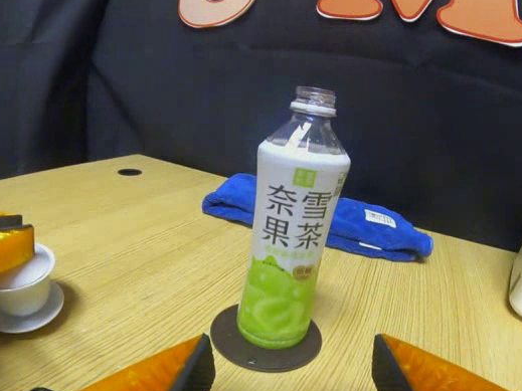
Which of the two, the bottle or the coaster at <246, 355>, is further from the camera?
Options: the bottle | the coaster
the coaster
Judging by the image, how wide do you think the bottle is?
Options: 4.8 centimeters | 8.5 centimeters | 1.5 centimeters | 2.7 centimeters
4.8 centimeters
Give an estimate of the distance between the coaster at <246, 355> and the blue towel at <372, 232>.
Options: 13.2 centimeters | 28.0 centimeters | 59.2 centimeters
28.0 centimeters
